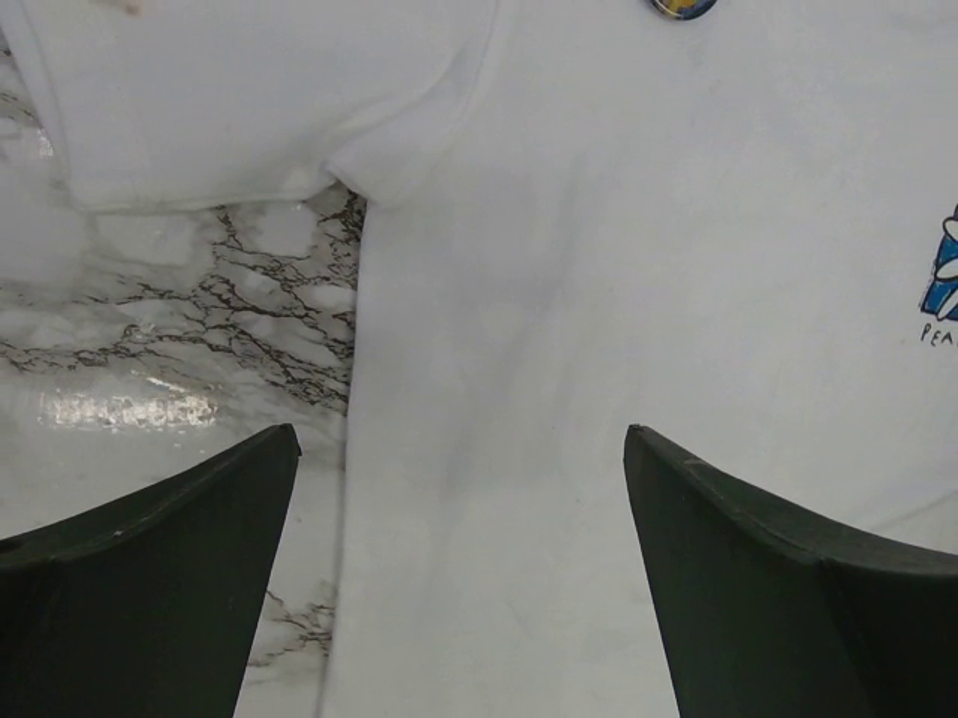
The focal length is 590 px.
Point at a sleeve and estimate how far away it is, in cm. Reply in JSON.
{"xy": [174, 103], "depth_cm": 19.0}
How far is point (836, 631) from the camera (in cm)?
6.1
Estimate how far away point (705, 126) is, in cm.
25.3
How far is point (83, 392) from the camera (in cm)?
20.5
